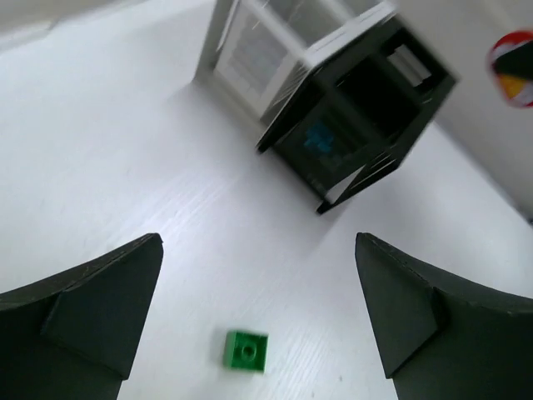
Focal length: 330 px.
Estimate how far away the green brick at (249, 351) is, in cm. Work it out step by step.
Physical span ≈ 3.6 cm
Opposite edges: (225, 348), (266, 353)
Span in pixels = √((266 - 225)² + (353 - 348)²) = 41 px
Distance = focal length · physical span / span in pixels = 330 · 3.6 / 41 = 29.0 cm
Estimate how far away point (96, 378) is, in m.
0.095
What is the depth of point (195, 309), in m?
0.293
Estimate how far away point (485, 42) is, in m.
0.503
